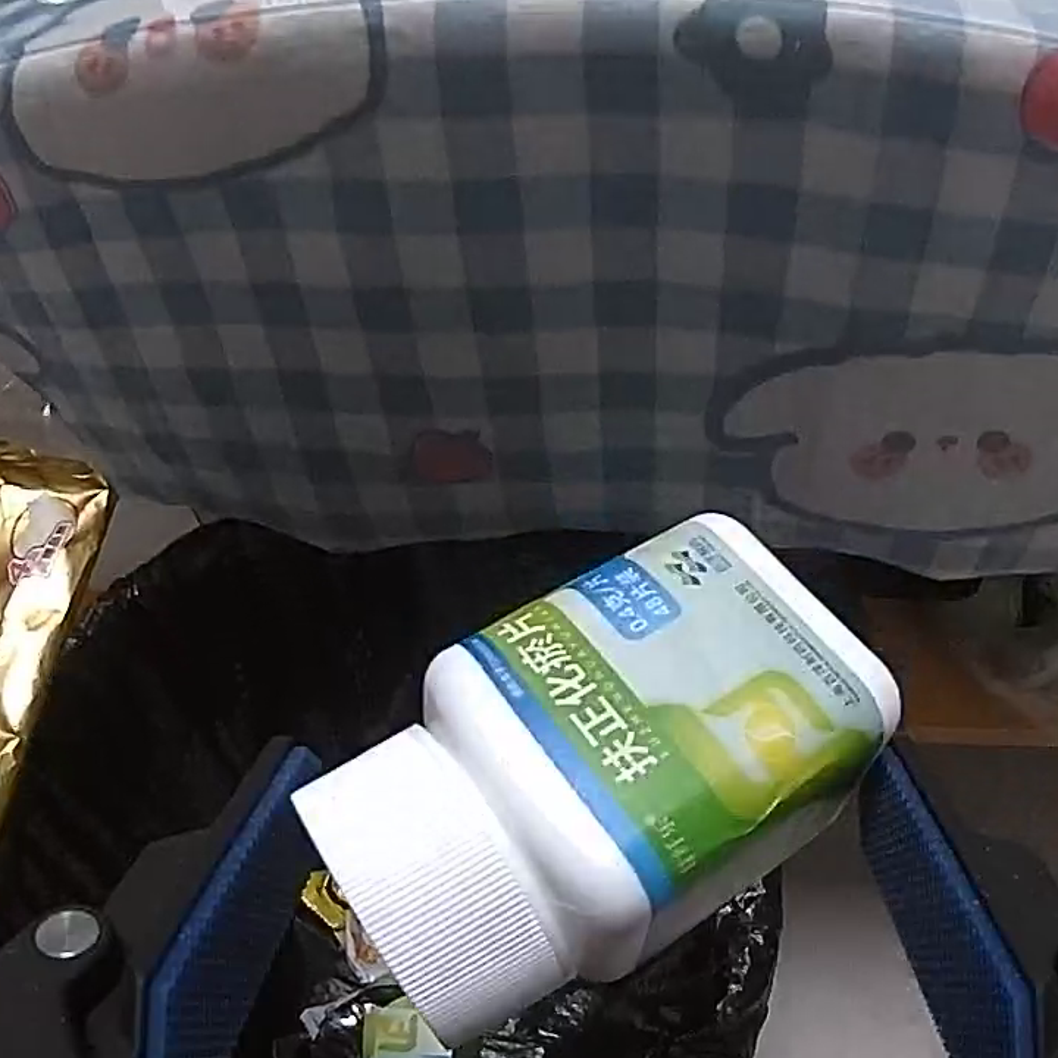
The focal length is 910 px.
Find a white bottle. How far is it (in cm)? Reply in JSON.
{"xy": [614, 758], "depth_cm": 9.4}
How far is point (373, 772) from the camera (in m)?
0.097
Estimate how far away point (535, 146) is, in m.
0.176
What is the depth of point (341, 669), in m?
0.372
